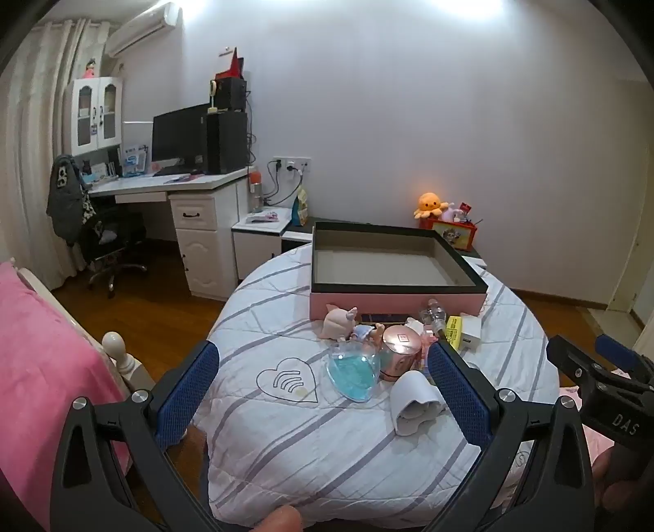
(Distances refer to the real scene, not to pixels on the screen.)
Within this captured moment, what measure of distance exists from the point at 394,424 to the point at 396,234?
1.361ft

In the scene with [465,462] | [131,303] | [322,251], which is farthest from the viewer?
[131,303]

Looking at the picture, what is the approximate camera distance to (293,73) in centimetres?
121.1

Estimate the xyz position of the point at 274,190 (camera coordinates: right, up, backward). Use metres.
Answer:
(-0.312, 0.524, -1.599)

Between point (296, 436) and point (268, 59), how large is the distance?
1.81 metres

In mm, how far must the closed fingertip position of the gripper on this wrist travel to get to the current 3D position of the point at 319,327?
210

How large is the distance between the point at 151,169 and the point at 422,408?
226.3 centimetres

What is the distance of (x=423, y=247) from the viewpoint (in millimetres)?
548

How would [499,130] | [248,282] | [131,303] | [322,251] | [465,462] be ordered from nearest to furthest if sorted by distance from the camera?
1. [465,462]
2. [248,282]
3. [322,251]
4. [499,130]
5. [131,303]

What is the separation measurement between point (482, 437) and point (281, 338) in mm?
279

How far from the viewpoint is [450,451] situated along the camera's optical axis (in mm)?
176

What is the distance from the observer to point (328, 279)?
0.43m

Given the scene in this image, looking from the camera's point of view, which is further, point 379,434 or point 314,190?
point 314,190

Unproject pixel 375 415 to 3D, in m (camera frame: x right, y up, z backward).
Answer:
(0.055, -0.149, -0.222)

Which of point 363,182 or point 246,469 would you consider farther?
point 363,182

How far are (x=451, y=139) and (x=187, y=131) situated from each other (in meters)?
1.69

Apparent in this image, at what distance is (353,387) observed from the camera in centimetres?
25.2

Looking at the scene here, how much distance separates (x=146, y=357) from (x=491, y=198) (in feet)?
7.44

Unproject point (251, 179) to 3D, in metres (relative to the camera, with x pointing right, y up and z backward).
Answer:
(-0.435, 0.560, -1.459)

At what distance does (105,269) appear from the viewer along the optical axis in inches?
55.61

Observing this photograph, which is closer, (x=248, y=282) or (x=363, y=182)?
(x=248, y=282)

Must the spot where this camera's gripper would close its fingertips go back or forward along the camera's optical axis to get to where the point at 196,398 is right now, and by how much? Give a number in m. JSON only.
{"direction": "back", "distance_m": 0.051}

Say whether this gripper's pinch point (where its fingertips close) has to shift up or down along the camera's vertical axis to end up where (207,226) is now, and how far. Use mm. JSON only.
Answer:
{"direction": "up", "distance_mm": 256}

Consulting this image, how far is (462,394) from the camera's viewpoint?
7.2 cm

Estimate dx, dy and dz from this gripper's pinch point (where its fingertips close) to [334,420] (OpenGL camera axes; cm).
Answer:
(1.4, -11.4, -8.6)

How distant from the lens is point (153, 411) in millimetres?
56

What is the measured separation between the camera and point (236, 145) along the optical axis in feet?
4.31
